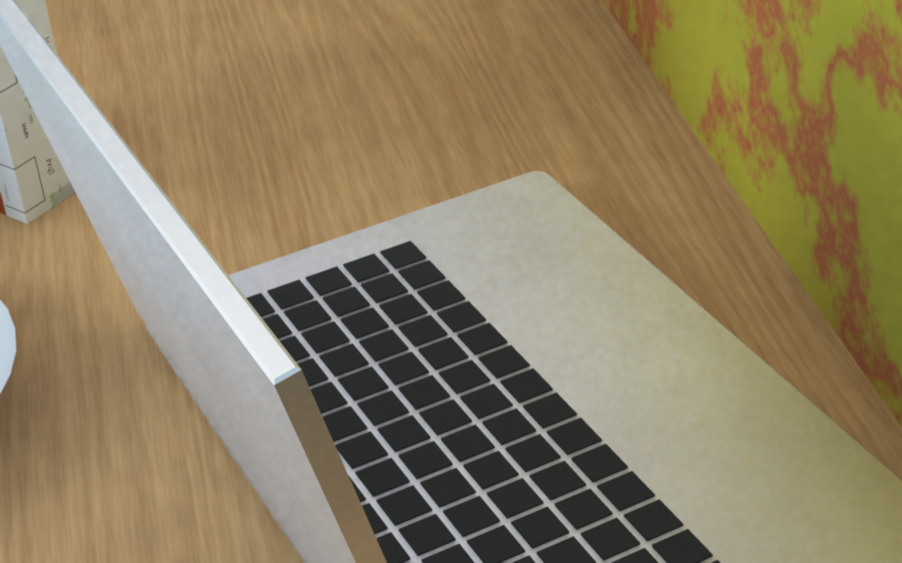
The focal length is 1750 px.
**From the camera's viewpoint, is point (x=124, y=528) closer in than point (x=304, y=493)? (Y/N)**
N

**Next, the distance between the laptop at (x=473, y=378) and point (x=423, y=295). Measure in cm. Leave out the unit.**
6.5

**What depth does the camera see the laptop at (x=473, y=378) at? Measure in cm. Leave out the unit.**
73.1

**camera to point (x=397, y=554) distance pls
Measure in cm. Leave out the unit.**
65.0

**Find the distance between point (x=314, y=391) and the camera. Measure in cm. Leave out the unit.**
73.1

